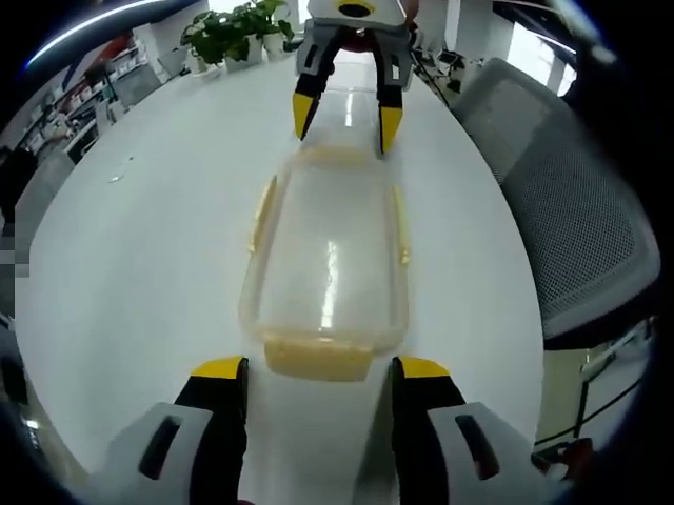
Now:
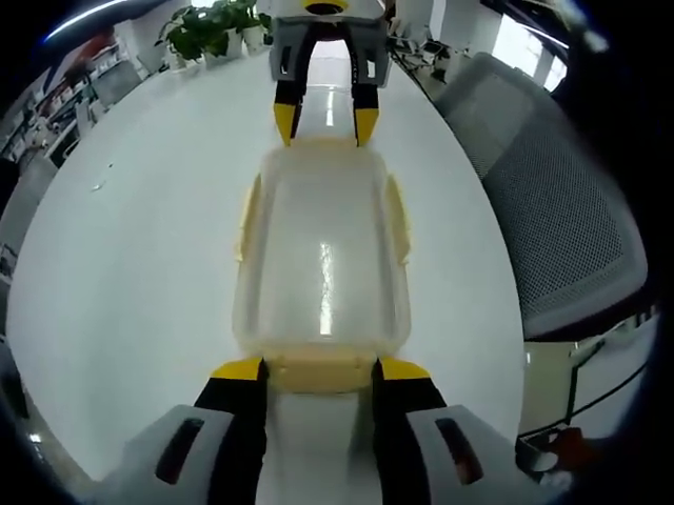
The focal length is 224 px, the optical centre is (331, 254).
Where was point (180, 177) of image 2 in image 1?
[198, 172]
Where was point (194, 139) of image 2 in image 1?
[213, 137]
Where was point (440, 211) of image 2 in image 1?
[458, 212]
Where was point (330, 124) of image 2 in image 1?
[348, 127]
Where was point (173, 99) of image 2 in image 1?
[193, 101]
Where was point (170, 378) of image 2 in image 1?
[171, 367]
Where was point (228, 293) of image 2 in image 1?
[239, 283]
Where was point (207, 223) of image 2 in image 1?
[223, 215]
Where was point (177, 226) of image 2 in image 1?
[192, 218]
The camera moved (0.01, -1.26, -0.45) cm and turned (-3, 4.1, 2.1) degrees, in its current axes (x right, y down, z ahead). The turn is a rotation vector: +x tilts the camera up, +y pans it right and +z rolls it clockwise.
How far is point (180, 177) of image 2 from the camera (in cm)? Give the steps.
Same point in image 1: (198, 172)
Lens distortion: too large to triangulate
Depth ≈ 20.7 cm
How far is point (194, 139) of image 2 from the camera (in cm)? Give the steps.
Same point in image 1: (213, 137)
Lens distortion: too large to triangulate
Depth ≈ 24.4 cm
